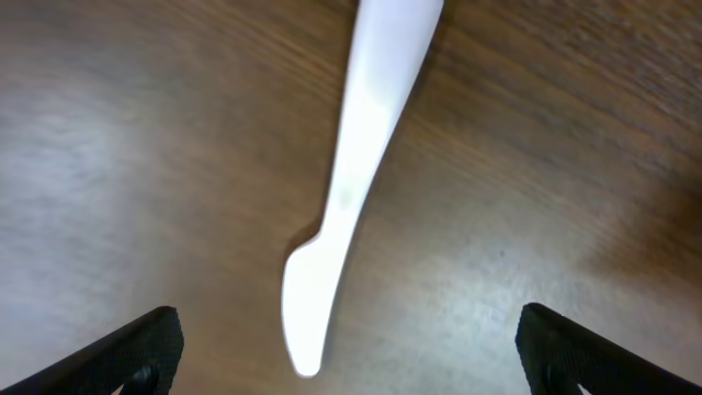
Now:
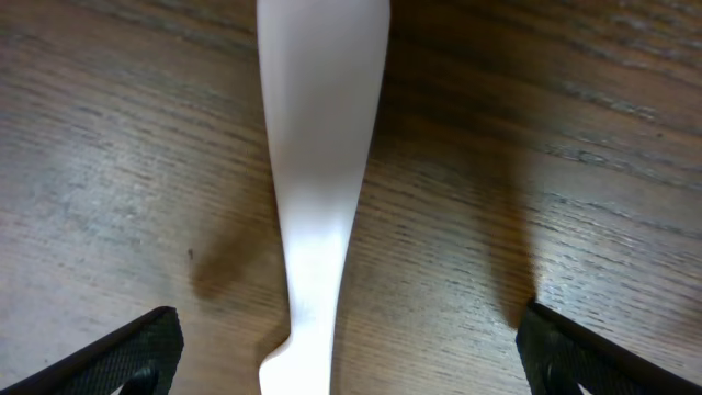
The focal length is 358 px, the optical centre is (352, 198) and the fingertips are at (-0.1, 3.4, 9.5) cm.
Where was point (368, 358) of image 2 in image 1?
[372, 259]
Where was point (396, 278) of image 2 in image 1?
[410, 194]
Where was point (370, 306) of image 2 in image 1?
[384, 214]
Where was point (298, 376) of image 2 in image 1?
[316, 271]
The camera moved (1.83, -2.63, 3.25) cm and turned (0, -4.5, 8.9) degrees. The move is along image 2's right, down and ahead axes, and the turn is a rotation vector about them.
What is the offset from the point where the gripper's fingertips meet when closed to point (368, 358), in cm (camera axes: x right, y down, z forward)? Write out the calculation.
Same point in image 1: (372, 259)
Lens distortion: small
With the camera's turn undone = (372, 259) rotated by (0, 4.5, -8.9) degrees = (410, 253)
Disparity in y = 253 - 358 = -105 px
Pixels from centre = 253 - 198 = 55 px
Depth = (focal length · move down - pixels from centre · move ahead) / disparity = (358 · (-2.63) - 55 · 3.25) / (-105) = (-941.54 - 178.75) / (-105) = -1120.29 / (-105) = 10.7 cm
Right of the camera = (x - centre x) · depth / focal length = (368 - 352) · 10.7 / 358 = 0.5 cm
Down from the camera = (y - centre y) · depth / focal length = (358 - 198) · 10.7 / 358 = 4.8 cm
Offset = (right, down, depth) - fingertips = (0.5, 4.8, 10.7) - (-0.1, 3.4, 9.5) = (0.6, 1.4, 1.2) cm
Would the fingertips close on that exact spot? no
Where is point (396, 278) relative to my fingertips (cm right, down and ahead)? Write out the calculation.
Same point in image 1: (410, 194)
Lens distortion: small
With the camera's turn undone = (410, 194) rotated by (0, 4.5, -8.9) degrees = (438, 183)
Disparity in y = 183 - 278 = -95 px
Pixels from centre = 183 - 198 = -15 px
Depth = (focal length · move down - pixels from centre · move ahead) / disparity = (358 · (-2.63) - (-15) · 3.25) / (-95) = (-941.54 - (-48.75)) / (-95) = -892.79 / (-95) = 9.4 cm
Right of the camera = (x - centre x) · depth / focal length = (396 - 352) · 9.4 / 358 = 1.2 cm
Down from the camera = (y - centre y) · depth / focal length = (278 - 198) · 9.4 / 358 = 2.1 cm
Offset = (right, down, depth) - fingertips = (1.2, 2.1, 9.4) - (-0.1, 3.4, 9.5) = (1.3, -1.3, -0.1) cm
Would the fingertips close on that exact spot? maybe
